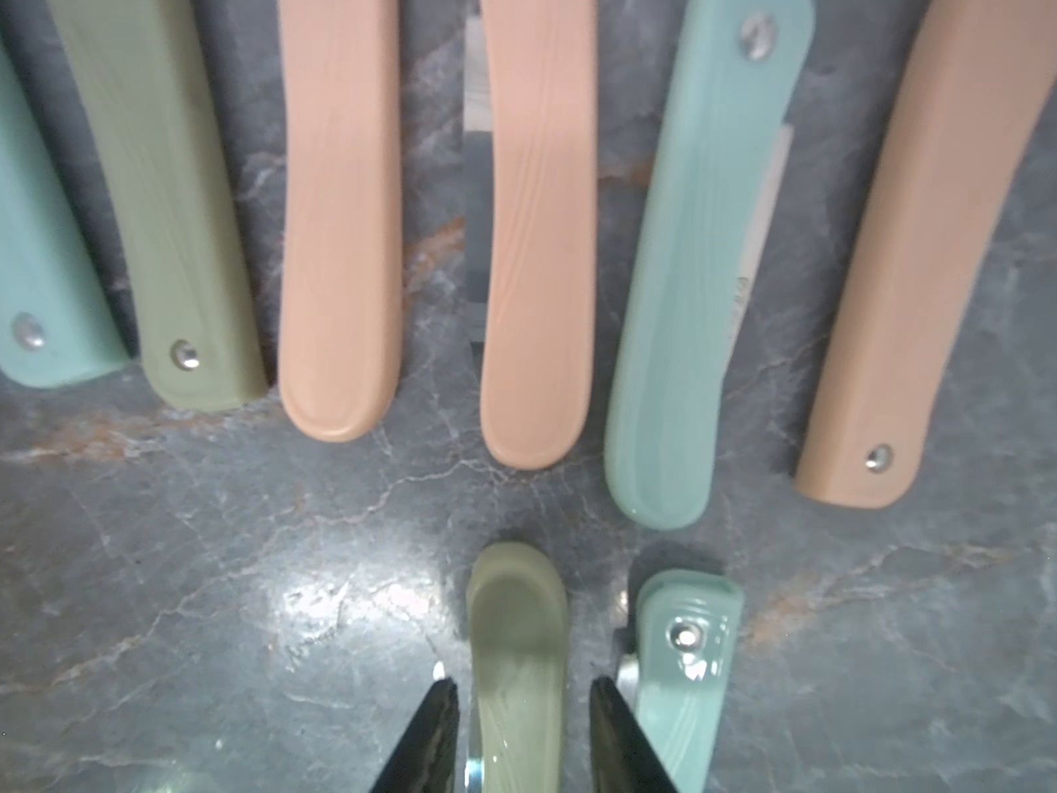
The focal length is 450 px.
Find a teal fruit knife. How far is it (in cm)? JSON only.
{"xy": [684, 659], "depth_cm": 10.1}
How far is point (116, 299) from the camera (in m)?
0.097
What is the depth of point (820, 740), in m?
0.114
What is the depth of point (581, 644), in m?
0.110
